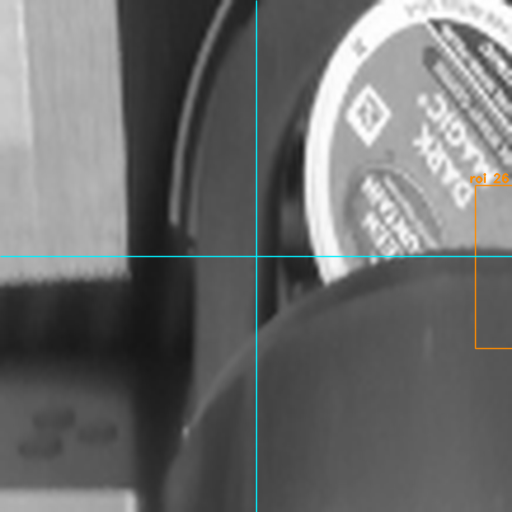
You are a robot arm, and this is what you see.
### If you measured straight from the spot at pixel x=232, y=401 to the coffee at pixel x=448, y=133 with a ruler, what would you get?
~6.0 cm

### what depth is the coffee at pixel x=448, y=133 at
~21.1 cm

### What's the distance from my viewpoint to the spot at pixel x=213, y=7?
~49.5 cm

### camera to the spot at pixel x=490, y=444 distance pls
~15.2 cm

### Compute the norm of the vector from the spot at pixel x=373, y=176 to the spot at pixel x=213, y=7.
~29.3 cm

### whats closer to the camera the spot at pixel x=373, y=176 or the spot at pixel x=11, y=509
The spot at pixel x=373, y=176

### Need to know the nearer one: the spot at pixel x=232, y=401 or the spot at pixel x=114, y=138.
The spot at pixel x=232, y=401

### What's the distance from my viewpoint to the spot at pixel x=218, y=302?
~23.5 cm

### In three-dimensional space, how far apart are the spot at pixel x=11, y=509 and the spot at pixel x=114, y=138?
~14.8 cm

